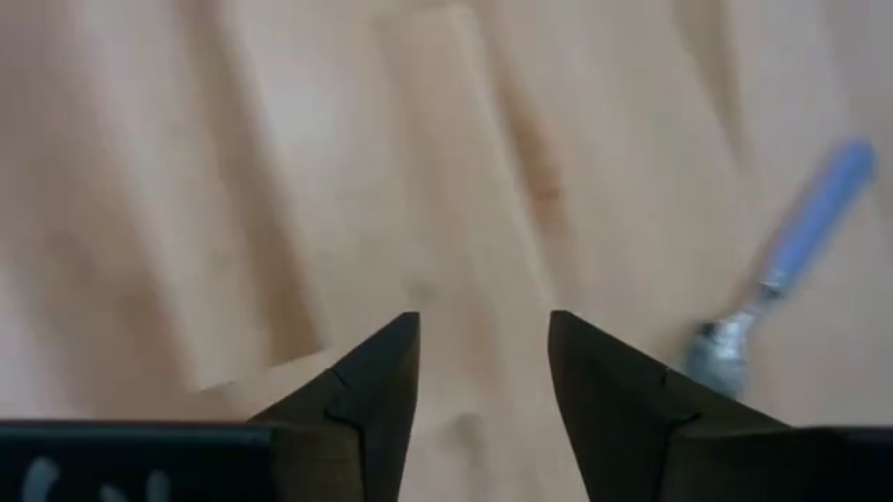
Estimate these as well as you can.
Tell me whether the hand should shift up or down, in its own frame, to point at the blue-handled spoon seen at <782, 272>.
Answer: down
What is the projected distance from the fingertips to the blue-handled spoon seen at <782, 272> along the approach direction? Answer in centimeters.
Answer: ~9.0 centimeters
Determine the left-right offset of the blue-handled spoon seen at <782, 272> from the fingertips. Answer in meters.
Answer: right 0.138 meters
